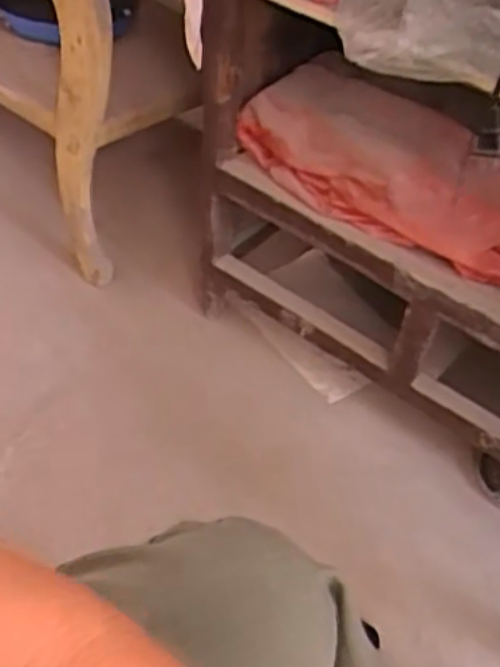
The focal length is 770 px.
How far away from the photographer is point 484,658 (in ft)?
2.659

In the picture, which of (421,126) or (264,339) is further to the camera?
(264,339)

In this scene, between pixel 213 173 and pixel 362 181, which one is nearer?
pixel 362 181

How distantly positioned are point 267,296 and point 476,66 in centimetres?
44.2

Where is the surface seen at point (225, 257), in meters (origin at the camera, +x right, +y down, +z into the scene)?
(-0.032, -0.102, 1.046)

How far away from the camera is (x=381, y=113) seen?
876 mm

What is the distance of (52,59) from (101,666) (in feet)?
3.483

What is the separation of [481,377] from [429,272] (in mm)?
349

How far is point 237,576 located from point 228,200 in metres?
0.689

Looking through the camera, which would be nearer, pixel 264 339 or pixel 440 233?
pixel 440 233

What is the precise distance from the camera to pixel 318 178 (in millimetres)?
888

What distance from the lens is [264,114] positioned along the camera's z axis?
35.35 inches

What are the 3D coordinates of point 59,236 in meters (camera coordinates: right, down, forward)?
(-0.294, -0.149, 1.205)

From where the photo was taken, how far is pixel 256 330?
3.524 ft

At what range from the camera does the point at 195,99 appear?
1.128 metres

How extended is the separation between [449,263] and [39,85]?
0.620 m

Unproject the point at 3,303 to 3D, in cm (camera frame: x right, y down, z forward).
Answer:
(-35.2, -4.2, 110.9)

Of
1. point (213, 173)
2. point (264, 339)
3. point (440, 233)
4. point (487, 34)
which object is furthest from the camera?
point (264, 339)

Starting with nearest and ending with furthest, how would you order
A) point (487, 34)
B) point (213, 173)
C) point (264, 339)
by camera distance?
point (487, 34) → point (213, 173) → point (264, 339)

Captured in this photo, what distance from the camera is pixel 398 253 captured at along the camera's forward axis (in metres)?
0.860

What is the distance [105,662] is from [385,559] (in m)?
0.716

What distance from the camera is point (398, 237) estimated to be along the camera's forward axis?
0.870m

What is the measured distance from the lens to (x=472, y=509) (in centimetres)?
94.8
